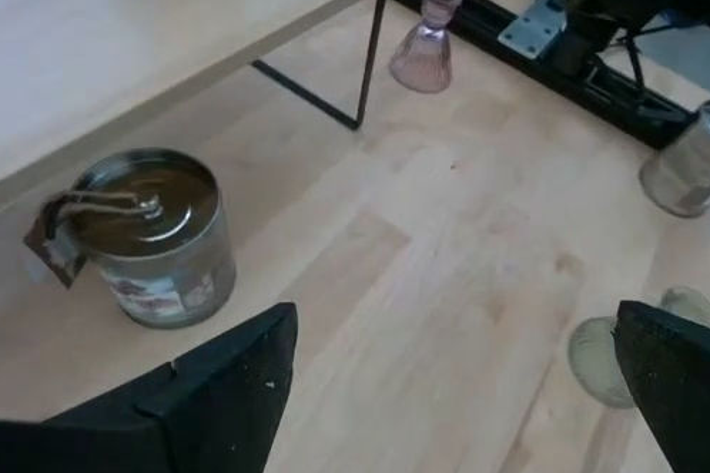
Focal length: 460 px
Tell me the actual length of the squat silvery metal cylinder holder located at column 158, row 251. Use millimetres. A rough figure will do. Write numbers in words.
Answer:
One hundred nine millimetres
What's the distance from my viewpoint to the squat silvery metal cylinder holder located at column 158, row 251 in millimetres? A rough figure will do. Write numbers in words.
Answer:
Two hundred thirty-five millimetres
